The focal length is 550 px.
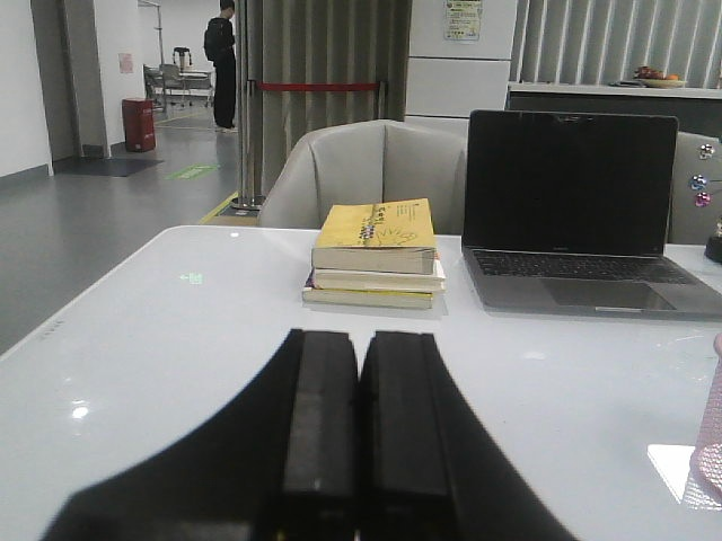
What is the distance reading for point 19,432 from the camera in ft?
1.348

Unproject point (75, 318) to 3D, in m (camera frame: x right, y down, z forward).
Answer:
(-0.306, 0.078, 0.594)

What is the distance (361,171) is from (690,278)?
572 mm

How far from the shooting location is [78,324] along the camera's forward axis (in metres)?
0.582

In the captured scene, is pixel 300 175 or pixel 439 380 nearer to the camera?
pixel 439 380

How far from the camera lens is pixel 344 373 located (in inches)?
3.94

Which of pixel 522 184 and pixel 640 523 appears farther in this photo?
pixel 522 184

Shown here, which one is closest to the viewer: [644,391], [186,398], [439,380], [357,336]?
[439,380]

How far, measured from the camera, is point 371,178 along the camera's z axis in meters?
1.067

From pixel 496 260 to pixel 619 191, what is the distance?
21.7 centimetres

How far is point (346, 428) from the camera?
0.084 m

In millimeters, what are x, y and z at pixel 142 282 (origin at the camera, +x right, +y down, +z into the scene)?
(-274, 46, 695)

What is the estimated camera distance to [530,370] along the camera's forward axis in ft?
1.698

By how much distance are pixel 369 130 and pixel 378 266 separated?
0.497 m

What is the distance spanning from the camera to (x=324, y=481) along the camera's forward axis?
7.2cm

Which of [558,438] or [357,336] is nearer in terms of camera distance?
[558,438]

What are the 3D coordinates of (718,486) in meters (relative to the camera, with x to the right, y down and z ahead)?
(0.237, 0.160, 0.369)

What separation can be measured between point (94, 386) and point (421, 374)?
451mm

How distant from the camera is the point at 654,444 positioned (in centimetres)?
42.0

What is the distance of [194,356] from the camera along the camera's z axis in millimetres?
523

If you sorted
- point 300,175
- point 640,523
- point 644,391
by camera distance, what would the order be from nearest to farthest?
1. point 640,523
2. point 644,391
3. point 300,175

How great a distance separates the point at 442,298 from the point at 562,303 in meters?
0.137

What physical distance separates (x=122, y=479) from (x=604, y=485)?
39.0 centimetres
